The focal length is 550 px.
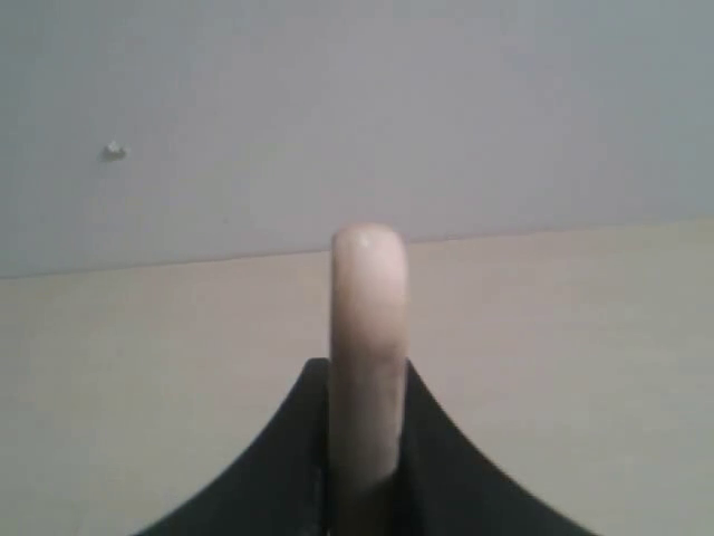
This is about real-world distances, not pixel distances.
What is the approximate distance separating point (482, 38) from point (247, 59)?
0.186 meters

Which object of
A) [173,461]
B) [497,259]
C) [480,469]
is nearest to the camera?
[480,469]

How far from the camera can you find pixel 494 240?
49.0 cm

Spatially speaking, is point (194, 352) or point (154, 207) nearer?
point (194, 352)

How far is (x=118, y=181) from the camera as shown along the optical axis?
525 millimetres

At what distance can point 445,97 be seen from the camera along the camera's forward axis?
44.1cm

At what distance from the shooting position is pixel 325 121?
46.5 cm

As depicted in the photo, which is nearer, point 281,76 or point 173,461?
point 173,461

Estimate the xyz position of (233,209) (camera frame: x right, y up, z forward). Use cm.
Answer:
(-11.6, 3.5, 52.3)

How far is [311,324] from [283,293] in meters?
0.058

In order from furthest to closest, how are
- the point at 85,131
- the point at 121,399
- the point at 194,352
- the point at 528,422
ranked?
the point at 85,131
the point at 194,352
the point at 121,399
the point at 528,422

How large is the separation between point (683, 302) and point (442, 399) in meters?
0.181

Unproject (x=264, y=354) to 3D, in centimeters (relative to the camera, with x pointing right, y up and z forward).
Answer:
(-6.8, -8.1, 41.1)

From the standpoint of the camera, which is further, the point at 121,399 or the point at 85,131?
the point at 85,131

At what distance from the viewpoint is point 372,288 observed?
7.9 cm

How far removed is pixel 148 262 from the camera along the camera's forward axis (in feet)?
1.872

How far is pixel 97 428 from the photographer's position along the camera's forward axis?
37.7 cm

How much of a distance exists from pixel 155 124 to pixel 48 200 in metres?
0.152

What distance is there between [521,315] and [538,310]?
0.48 inches

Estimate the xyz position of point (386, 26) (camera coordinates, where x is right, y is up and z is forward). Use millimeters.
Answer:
(24, 167, 420)

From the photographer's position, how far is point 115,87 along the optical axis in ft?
1.565

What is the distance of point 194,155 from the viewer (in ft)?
1.641

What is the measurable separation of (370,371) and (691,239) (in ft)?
1.450
